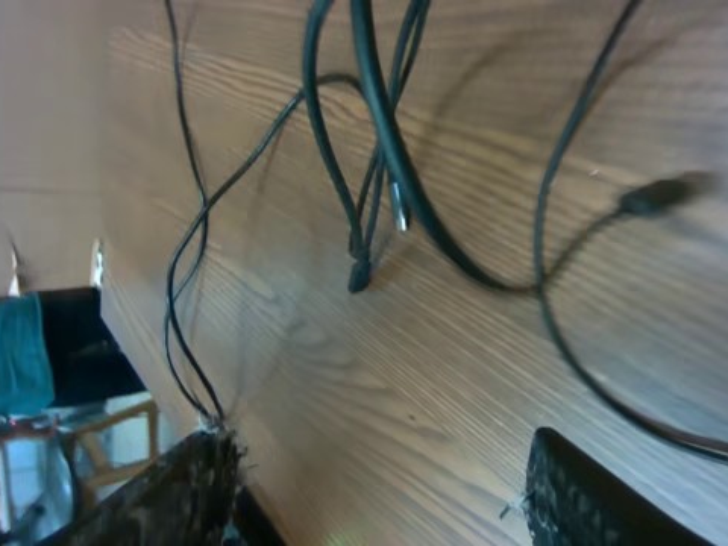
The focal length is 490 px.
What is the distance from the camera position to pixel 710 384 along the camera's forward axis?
0.176 meters

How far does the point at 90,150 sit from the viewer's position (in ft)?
2.317

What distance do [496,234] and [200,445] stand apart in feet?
0.621

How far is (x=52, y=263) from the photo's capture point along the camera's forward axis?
0.734 m

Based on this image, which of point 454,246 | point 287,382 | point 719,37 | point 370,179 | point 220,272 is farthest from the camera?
point 220,272

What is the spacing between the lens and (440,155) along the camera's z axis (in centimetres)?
26.2

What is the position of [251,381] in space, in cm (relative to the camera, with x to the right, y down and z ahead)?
(-10.0, 9.7, 44.5)

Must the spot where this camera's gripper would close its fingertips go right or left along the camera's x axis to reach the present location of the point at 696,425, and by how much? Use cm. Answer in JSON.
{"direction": "right", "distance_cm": 12.3}

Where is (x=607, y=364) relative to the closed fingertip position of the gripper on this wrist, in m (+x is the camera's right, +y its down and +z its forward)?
(0.100, 0.005, 0.110)

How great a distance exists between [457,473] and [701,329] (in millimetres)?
152

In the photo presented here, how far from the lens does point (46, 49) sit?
0.628m

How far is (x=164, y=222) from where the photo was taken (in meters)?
0.561

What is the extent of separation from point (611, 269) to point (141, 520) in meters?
0.193

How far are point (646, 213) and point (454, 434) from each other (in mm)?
154

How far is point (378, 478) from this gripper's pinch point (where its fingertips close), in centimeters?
25.1

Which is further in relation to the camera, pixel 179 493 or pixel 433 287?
pixel 433 287

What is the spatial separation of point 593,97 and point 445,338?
0.460 ft

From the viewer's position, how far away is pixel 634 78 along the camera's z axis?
0.611 ft

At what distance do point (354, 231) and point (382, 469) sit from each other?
0.156 m

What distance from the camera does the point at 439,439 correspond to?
282mm

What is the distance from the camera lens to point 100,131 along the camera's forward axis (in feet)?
2.308

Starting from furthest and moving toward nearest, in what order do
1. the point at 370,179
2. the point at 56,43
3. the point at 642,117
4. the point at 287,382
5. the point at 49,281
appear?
the point at 49,281 > the point at 56,43 > the point at 287,382 > the point at 370,179 > the point at 642,117

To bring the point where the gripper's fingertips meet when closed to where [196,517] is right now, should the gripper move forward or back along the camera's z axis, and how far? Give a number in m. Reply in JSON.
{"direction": "back", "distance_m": 0.020}

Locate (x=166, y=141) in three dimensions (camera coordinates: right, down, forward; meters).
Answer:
(-0.212, -0.141, 0.537)

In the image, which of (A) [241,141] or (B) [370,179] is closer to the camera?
(B) [370,179]

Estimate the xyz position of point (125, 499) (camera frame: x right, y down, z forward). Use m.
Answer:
(-0.031, 0.030, 0.066)

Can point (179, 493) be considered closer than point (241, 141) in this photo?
Yes
